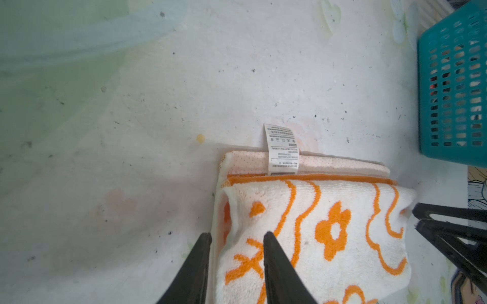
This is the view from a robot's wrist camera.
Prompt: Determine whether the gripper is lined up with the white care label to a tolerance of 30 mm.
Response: no

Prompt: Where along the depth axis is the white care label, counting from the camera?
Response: It's about 144 mm away.

